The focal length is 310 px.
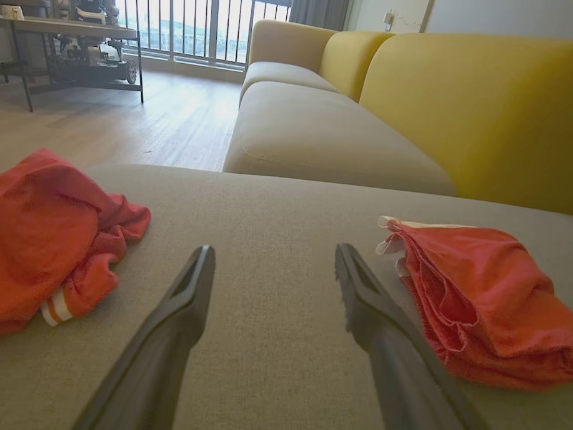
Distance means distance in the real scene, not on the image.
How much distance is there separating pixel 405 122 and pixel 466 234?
3.092 ft

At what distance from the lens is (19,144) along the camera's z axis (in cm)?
129.5

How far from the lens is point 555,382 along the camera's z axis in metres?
0.206

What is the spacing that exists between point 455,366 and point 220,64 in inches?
161.76

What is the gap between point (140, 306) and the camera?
0.229 meters

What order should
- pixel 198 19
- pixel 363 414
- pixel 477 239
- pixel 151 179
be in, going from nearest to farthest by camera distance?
pixel 363 414, pixel 477 239, pixel 151 179, pixel 198 19

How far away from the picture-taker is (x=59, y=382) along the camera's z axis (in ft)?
0.575

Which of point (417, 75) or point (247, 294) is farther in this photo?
point (417, 75)

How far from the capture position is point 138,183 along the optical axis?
404mm

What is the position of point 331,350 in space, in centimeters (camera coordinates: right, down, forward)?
(3.4, 10.2, 22.5)

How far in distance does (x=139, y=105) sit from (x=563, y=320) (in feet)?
7.914

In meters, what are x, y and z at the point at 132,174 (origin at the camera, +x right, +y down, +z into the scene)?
(-0.222, -0.059, 0.434)

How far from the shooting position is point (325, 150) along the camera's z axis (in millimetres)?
730

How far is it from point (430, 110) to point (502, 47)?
0.250 metres

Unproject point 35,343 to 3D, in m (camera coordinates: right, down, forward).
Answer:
(-0.170, 0.087, 0.191)

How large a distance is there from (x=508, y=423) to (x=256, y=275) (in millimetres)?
215

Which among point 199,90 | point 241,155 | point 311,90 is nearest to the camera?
point 241,155

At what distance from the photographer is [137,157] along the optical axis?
136.6 cm

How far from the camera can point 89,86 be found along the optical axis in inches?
90.45

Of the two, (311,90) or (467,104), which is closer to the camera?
(467,104)

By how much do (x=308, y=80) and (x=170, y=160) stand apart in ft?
3.251

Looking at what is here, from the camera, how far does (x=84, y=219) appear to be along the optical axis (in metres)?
0.237

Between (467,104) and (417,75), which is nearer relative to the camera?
(467,104)
